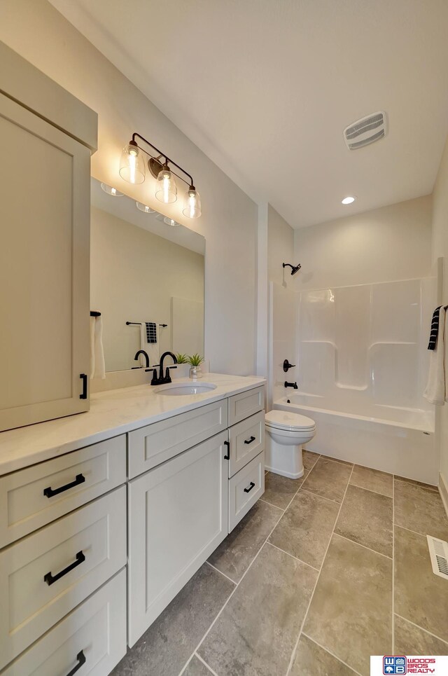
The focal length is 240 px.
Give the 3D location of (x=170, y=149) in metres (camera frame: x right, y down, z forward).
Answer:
(-0.35, -1.25, 1.56)

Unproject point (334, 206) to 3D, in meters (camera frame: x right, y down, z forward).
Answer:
(1.23, -1.46, 2.62)

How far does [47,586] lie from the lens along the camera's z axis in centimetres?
61

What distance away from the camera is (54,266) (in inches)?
31.9

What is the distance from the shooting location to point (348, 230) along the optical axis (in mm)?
2824

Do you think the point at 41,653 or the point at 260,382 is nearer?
the point at 41,653

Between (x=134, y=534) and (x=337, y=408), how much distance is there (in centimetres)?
261

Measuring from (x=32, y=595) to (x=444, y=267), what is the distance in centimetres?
281

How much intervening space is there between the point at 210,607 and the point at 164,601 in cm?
26

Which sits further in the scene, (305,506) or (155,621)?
(305,506)

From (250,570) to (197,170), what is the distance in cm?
254

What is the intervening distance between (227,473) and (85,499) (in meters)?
0.77

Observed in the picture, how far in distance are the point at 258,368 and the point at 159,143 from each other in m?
1.98

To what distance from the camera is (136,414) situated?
870mm

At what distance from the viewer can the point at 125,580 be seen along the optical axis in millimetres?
793

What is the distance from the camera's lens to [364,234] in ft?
8.97

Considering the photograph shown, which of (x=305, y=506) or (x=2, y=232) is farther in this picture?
(x=305, y=506)

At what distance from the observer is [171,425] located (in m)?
0.93

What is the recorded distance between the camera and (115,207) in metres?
1.27

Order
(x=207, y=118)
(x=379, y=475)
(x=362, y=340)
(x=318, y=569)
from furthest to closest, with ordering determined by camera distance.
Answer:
1. (x=362, y=340)
2. (x=379, y=475)
3. (x=207, y=118)
4. (x=318, y=569)

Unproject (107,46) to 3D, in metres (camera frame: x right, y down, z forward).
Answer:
(-0.58, -1.45, 1.17)

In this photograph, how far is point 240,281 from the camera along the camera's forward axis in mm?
2234

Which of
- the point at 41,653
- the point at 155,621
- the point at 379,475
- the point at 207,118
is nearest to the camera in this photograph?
the point at 41,653
